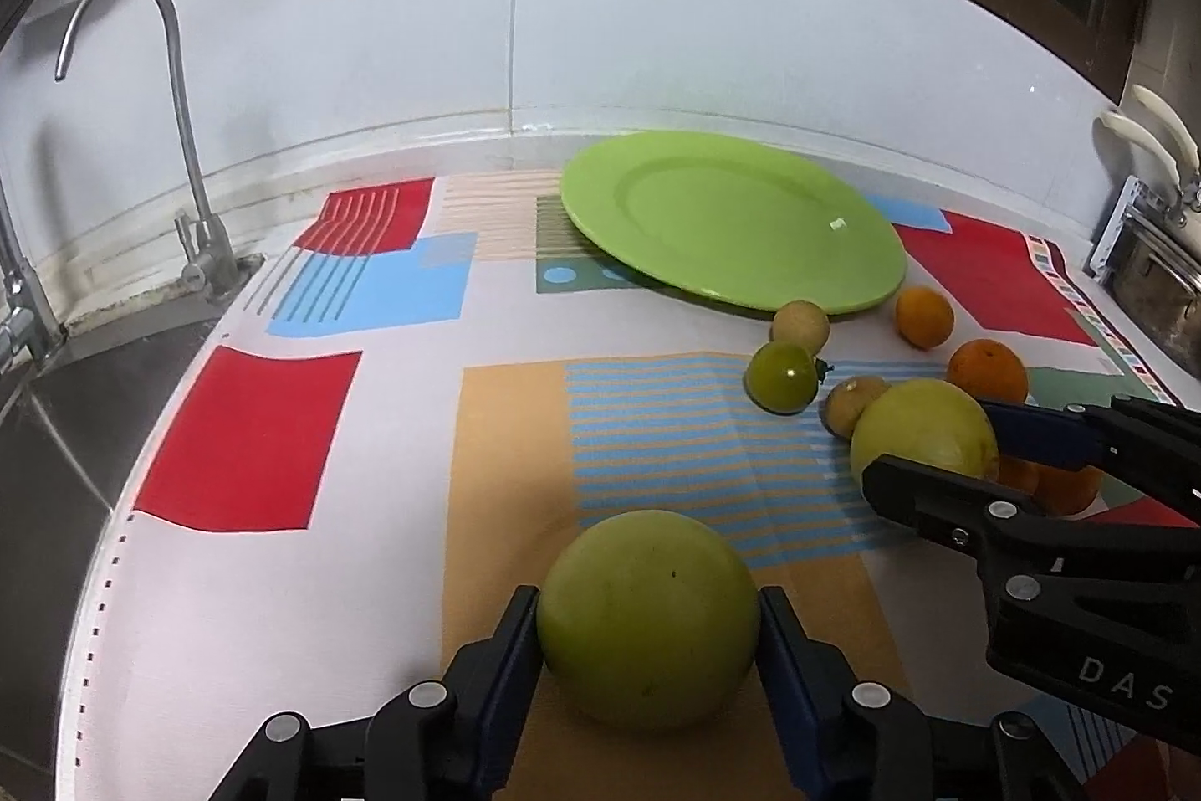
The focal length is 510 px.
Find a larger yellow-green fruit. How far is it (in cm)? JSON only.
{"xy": [646, 609], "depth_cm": 8.9}
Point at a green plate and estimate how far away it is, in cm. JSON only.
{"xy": [717, 217], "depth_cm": 30.2}
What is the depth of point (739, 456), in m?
0.180
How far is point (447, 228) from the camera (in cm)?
28.8
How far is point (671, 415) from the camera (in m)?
0.191
